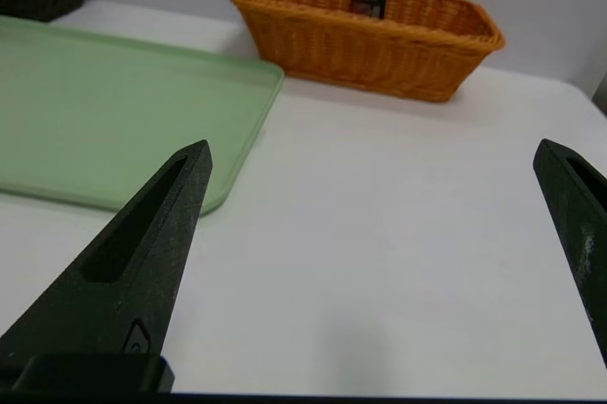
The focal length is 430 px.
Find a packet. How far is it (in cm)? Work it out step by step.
Location: (368, 2)
Edges: (351, 0), (385, 5)
Span in pixels = sqrt((385 - 351)**2 + (5 - 0)**2) = 34 px
Physical span ~ 4.0 cm
Distance = focal length * physical span / span in pixels = 430 * 4.0 / 34 = 50.6 cm
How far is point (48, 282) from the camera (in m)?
0.228
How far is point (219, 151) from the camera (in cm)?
34.7
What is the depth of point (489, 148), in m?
0.422
